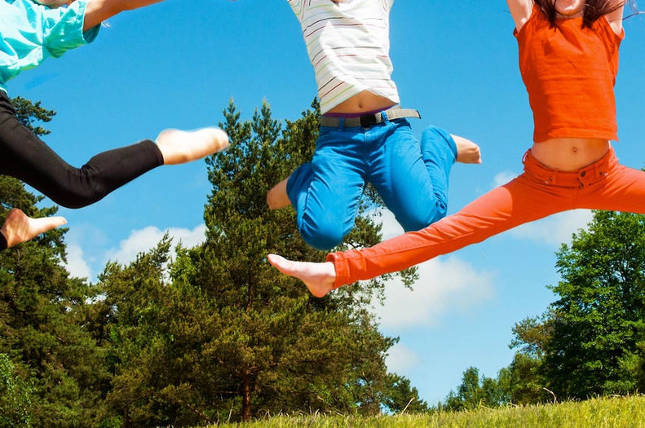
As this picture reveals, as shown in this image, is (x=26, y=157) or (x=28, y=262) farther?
(x=28, y=262)

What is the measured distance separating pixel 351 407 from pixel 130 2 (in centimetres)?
2212

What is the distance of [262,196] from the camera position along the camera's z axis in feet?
82.6

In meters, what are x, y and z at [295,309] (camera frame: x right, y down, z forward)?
(-0.68, 2.46, 23.91)

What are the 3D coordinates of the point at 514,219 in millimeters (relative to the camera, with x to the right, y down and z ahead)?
(1261, 37, 5915)

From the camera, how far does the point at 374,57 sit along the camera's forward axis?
21.8 ft

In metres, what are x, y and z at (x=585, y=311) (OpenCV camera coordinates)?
(9.78, 3.63, 33.55)

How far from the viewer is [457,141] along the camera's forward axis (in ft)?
23.7

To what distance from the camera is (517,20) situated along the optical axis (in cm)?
593

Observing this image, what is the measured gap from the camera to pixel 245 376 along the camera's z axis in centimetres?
2423

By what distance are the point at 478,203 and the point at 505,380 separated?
65386 millimetres

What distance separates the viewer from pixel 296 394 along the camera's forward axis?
83.8 ft

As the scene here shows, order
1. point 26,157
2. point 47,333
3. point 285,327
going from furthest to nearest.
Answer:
point 47,333, point 285,327, point 26,157

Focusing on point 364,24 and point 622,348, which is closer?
point 364,24

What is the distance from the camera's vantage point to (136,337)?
3339 cm

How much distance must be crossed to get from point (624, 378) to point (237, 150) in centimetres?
1649

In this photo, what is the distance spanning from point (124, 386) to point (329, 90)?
22.3 metres

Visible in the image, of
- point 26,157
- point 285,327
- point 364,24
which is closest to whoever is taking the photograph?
point 26,157

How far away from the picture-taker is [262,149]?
84.8 ft

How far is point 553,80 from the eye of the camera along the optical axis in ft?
18.7

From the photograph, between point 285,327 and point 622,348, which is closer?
point 285,327

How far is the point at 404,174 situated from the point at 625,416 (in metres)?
3.46

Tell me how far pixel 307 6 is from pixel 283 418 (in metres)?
4.12
